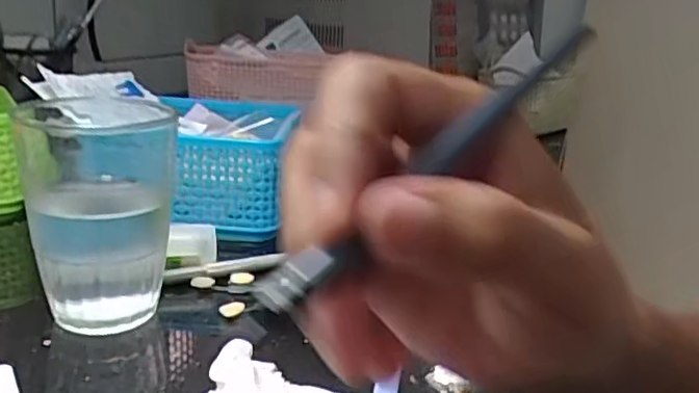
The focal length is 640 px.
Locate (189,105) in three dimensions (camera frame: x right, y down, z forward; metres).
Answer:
(-0.123, -0.070, 0.490)

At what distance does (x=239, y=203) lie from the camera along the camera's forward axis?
1.271ft

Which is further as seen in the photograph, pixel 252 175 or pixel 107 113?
pixel 107 113

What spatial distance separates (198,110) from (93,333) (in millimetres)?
246

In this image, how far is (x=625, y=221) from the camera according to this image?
0.412 meters

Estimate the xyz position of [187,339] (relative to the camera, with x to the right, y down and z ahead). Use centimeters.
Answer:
(-7.2, 6.3, 28.2)

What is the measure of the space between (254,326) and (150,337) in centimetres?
4.6

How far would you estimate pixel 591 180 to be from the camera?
38.4cm

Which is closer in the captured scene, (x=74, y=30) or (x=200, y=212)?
(x=200, y=212)

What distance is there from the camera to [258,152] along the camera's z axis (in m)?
0.377

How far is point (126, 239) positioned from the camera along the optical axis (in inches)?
11.66

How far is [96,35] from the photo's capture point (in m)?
0.875

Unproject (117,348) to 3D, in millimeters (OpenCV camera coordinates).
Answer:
(-99, 65, 272)

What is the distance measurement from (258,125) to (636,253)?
10.87 inches

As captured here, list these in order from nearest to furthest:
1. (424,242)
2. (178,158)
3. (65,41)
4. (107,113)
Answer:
(424,242), (178,158), (107,113), (65,41)

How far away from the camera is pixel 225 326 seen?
11.63 inches

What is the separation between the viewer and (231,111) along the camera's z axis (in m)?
0.487

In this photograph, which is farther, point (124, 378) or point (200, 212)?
point (200, 212)

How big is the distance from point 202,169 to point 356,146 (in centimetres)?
26.3

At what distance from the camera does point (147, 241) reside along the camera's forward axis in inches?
11.88

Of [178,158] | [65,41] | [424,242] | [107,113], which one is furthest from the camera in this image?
[65,41]

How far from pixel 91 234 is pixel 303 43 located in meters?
0.590

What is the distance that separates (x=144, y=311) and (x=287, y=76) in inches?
14.97
